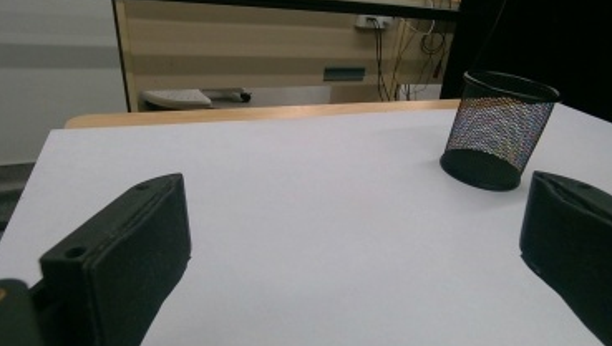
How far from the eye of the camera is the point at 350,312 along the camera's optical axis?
0.685 ft

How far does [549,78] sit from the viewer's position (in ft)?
3.988

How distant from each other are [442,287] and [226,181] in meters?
0.192

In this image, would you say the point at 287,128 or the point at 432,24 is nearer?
the point at 287,128

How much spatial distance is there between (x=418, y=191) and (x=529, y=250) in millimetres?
250

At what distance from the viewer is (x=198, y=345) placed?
0.183 m

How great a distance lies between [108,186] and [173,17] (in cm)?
115.9

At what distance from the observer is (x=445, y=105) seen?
2.142 ft

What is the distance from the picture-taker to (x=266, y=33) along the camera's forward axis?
1419mm

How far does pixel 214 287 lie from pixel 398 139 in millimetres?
297

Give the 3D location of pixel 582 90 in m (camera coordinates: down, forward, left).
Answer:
(-0.261, 1.094, -0.871)

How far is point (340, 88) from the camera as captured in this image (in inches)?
67.35

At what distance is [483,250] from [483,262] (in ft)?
0.049

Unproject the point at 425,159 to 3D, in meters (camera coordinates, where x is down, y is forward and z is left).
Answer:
(-0.015, 0.395, -0.132)

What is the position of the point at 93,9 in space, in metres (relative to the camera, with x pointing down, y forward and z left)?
(-0.522, 1.143, 0.674)

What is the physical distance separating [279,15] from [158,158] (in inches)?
47.86

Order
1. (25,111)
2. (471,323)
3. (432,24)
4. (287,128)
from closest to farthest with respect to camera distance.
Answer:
(471,323)
(287,128)
(25,111)
(432,24)

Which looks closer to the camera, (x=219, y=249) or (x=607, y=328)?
(x=607, y=328)

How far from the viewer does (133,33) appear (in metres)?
1.244

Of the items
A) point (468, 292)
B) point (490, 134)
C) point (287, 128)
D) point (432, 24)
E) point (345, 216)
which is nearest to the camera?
point (468, 292)

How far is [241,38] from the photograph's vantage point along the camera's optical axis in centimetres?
139.1

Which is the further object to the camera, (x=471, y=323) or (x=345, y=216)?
(x=345, y=216)

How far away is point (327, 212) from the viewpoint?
11.48 inches
